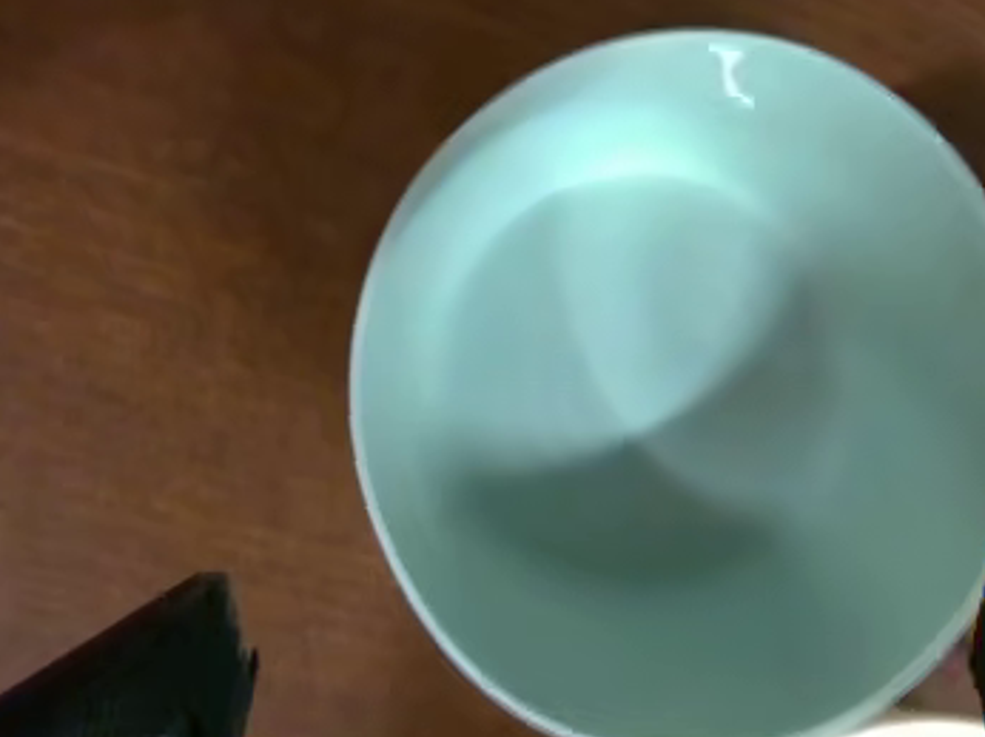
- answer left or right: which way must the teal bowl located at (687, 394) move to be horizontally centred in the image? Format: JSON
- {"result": "left"}
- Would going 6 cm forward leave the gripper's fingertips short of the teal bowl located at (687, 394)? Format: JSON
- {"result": true}
